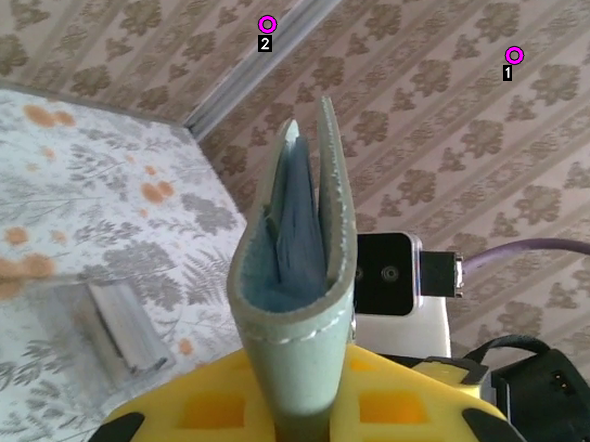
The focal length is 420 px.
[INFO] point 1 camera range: 67.9 cm
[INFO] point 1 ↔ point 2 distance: 44.3 cm
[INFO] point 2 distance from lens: 79.9 cm
